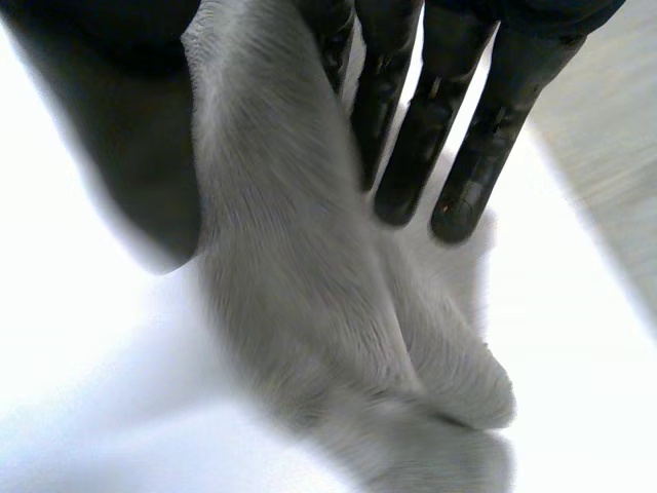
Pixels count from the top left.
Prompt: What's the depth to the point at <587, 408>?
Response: 40.6 cm

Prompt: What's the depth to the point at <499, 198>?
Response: 50.4 cm

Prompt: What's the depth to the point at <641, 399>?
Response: 44.9 cm

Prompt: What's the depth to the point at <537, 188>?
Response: 57.4 cm

